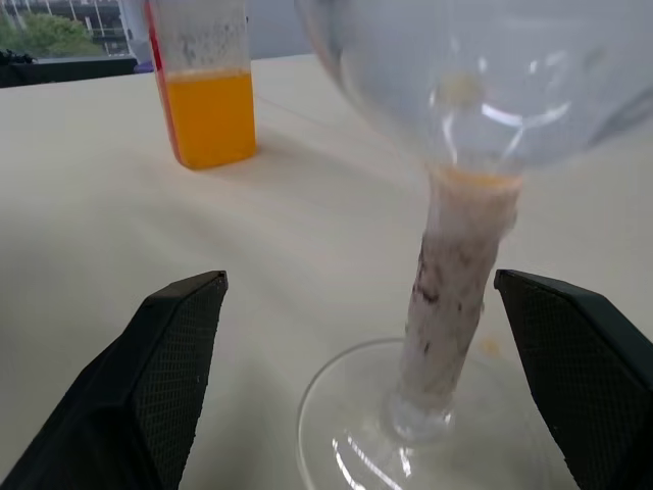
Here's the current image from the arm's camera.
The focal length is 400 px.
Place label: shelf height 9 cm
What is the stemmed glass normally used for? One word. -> Drinking
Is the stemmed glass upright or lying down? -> The stemmed glass is standing upright.
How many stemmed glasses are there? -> One stemmed glass
Quick one: depth of the orange drink at <208, 117>? -> 27.3 cm
Give me the depth of the point at <410, 448>. -> 10.6 cm
distance camera the point at <500, 461> -> 9.8 cm
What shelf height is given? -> The shelf height given is 9 cm.
